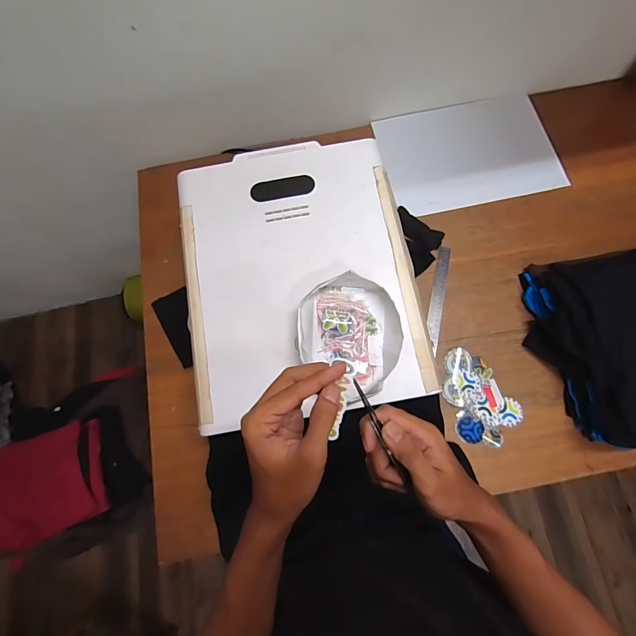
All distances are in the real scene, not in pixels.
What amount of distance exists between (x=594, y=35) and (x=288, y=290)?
959 millimetres

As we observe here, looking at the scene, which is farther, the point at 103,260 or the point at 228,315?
the point at 103,260

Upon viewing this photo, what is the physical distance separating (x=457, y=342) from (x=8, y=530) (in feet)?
3.498

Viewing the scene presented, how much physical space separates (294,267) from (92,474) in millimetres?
694

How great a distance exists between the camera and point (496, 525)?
1.057 ft

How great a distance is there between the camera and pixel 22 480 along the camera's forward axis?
810mm

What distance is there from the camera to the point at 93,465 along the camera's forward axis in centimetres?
83.7

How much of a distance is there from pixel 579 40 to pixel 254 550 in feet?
4.000

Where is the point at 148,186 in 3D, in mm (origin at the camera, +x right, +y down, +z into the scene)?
(-442, -342, 911)

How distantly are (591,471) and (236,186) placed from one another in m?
0.877

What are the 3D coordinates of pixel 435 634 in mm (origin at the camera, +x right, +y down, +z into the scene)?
(102, 275, 305)

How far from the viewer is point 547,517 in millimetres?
1358

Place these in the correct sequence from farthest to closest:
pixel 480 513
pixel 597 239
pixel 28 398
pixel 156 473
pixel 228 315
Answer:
1. pixel 28 398
2. pixel 597 239
3. pixel 156 473
4. pixel 228 315
5. pixel 480 513

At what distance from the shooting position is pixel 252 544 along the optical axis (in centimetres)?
29.1

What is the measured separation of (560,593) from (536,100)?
108.1 cm

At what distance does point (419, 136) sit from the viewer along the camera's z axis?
0.921 meters

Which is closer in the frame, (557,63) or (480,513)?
(480,513)

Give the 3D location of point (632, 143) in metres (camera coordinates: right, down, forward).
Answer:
(0.790, -0.438, 0.881)

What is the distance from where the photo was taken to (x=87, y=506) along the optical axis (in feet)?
2.639

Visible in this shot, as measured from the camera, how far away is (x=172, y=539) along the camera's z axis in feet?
2.179

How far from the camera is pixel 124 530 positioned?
1340mm

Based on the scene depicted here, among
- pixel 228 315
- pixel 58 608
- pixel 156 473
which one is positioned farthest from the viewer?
pixel 58 608
